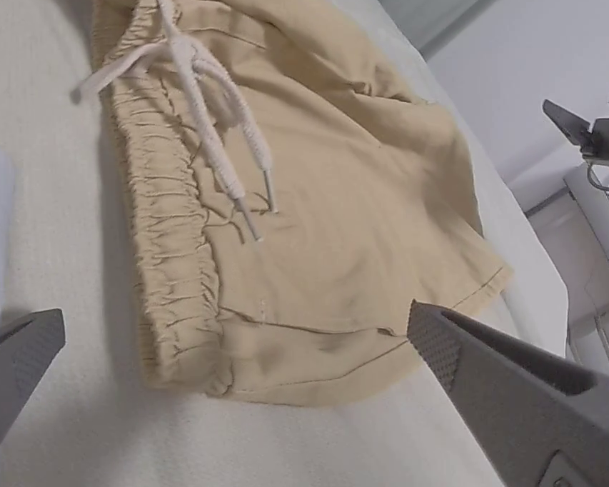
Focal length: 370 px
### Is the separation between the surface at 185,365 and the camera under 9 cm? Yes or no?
no

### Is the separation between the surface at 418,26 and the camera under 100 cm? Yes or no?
no

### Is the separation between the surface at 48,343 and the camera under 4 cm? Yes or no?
no

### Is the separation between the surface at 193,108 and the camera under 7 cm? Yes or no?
no

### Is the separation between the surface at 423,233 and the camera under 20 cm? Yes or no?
no

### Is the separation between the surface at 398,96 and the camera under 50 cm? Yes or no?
yes

